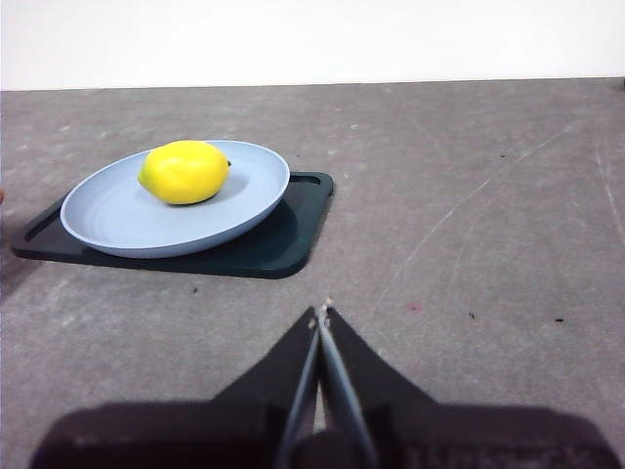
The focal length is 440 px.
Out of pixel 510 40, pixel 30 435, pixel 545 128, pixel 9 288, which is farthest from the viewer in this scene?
pixel 510 40

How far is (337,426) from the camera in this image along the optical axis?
9.9cm

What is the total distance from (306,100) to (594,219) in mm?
447

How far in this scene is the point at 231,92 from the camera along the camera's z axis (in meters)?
0.74

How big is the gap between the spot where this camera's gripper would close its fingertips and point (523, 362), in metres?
0.18

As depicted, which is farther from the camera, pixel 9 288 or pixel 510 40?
pixel 510 40

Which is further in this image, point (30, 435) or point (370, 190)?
point (370, 190)

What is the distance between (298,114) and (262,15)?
200mm

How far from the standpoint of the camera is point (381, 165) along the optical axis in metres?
0.48

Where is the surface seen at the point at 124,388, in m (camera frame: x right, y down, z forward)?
(-0.115, 0.091, 0.259)

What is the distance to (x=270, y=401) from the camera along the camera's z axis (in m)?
0.08

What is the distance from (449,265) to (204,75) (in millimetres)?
612

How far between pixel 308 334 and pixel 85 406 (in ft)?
0.68

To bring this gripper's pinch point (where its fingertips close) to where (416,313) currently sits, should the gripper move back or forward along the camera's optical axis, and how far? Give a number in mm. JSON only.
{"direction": "forward", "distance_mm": 167}

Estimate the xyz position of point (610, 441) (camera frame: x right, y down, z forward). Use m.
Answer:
(0.139, 0.100, 0.211)

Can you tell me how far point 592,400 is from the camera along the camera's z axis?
0.23 m

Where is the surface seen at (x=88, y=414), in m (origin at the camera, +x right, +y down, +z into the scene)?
(-0.029, 0.023, 0.056)

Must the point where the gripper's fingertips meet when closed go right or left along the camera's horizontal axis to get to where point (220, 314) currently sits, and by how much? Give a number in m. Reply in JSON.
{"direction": "left", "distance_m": 0.070}

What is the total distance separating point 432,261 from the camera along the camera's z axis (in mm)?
334

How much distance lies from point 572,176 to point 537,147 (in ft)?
0.24

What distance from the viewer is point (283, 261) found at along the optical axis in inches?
13.24

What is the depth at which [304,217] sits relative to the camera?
0.39 metres

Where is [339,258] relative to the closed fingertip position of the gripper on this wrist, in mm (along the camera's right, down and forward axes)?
(14, -10, 222)

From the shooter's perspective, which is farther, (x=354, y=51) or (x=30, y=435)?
(x=354, y=51)

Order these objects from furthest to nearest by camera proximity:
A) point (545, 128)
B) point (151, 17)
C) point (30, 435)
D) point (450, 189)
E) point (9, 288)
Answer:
1. point (151, 17)
2. point (545, 128)
3. point (450, 189)
4. point (9, 288)
5. point (30, 435)

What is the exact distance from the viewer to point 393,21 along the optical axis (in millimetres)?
678

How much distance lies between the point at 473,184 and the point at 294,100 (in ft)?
1.17
